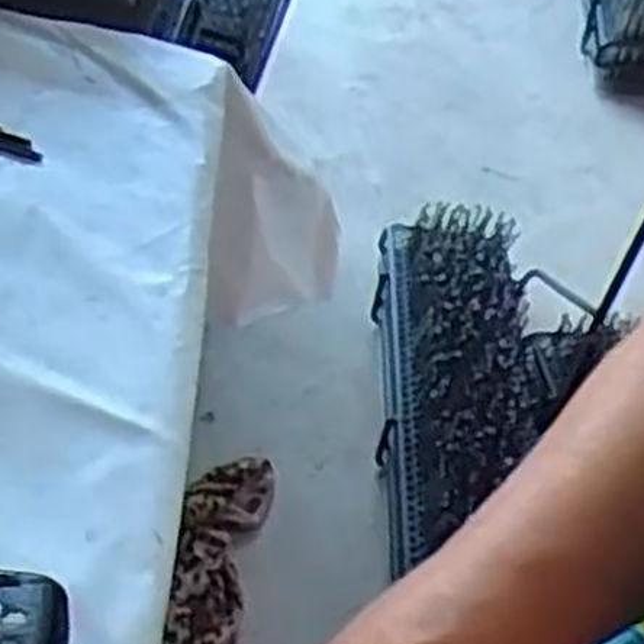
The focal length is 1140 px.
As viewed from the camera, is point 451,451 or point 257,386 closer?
point 451,451

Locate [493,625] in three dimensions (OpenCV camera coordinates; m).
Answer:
(0.043, 0.075, 0.282)

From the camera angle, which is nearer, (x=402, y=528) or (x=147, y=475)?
(x=147, y=475)

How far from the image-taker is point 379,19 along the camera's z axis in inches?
74.79

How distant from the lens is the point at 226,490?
1.153 meters

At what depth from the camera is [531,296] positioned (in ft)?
4.244

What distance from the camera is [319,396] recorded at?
1287 mm

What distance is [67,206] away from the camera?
2.087 ft

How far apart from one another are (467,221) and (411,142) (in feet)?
0.979

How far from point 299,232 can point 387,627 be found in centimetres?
60.4

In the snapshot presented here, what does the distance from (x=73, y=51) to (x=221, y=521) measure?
53.6 cm

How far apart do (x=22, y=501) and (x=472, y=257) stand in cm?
89.1

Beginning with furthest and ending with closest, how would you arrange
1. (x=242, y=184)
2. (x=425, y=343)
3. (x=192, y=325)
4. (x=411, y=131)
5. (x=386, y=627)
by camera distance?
1. (x=411, y=131)
2. (x=425, y=343)
3. (x=242, y=184)
4. (x=192, y=325)
5. (x=386, y=627)

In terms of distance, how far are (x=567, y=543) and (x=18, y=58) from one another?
0.553 meters

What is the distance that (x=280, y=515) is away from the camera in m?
1.175

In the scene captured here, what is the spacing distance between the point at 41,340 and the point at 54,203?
4.21 inches

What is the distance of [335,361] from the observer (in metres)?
1.311

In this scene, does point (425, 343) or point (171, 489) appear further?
point (425, 343)

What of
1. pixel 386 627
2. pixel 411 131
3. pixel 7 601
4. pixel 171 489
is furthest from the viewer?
pixel 411 131

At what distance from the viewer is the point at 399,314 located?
4.288ft

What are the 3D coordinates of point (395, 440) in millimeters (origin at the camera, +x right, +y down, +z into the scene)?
(74, 120, 1154)

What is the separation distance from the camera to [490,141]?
5.517 feet

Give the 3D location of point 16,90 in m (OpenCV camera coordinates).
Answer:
(-0.188, -0.143, 0.701)
